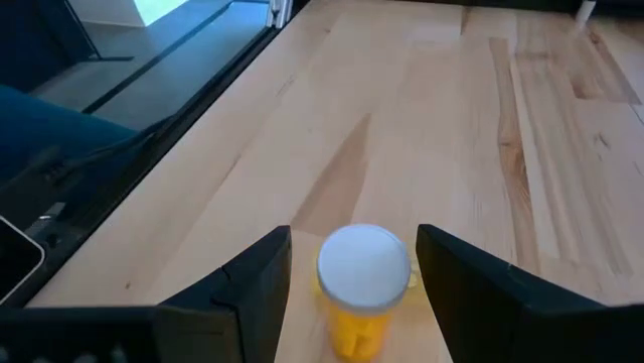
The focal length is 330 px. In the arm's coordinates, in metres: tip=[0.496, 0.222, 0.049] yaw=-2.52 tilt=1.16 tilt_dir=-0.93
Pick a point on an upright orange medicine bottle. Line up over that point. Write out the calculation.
Upright orange medicine bottle: at (360, 287)
Spot straight below the gripper: (359, 237)
Error right in the image ≈ -0.001 m
Error up in the image ≈ -0.022 m
Image right, in the arm's axes = (cos(yaw), sin(yaw)) = (cos(-2.52), sin(-2.52)) = (-0.813, -0.582)
Image up, in the arm's axes = (-sin(yaw), cos(yaw)) = (0.582, -0.813)
Move = error right · image right + error up · image up = -0.001 · (-0.813, -0.582) + (-0.022) · (0.582, -0.813) = (-0.012, 0.018) m
Target = tip + move = (0.496, 0.222) + (-0.012, 0.018) = (0.484, 0.240) m
Length of the move = √((-0.012)² + 0.018²) = 0.022 m
Lined up to begin with (within 0.02 m)? 0.022 ≥ 0.02, so no
